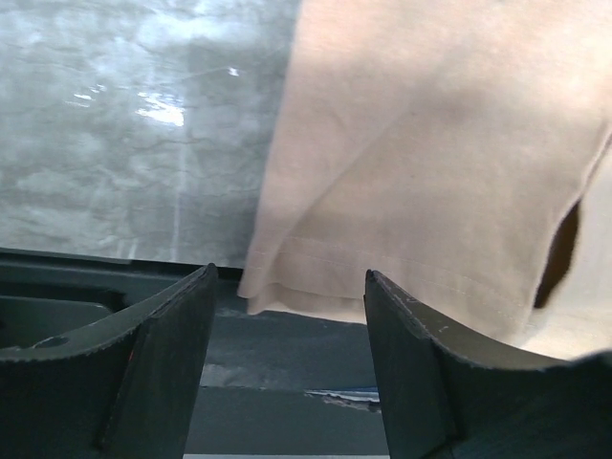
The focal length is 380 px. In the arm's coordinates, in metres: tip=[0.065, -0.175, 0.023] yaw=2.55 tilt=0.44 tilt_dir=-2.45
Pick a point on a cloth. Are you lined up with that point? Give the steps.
Cloth: pixel (443, 133)
Where the gripper would land: (287, 260)
Offset right in the picture ≈ 0.062 m
Offset up in the picture ≈ 0.053 m
Picture right, in the arm's axes = (cos(yaw), sin(yaw)) = (cos(2.55), sin(2.55)) = (-0.830, 0.558)
Picture up, in the arm's axes = (-sin(yaw), cos(yaw)) = (-0.558, -0.830)
Move = offset right · picture right + offset up · picture up = 0.062 · (-0.830, 0.558) + 0.053 · (-0.558, -0.830) = (-0.081, -0.009) m
Goal = tip + move = (0.065, -0.175) + (-0.081, -0.009) = (-0.016, -0.184) m
Length of the move = √((-0.081)² + (-0.009)²) = 0.081 m
Lined up (within 0.02 m)? 0.081 ≥ 0.02, so no
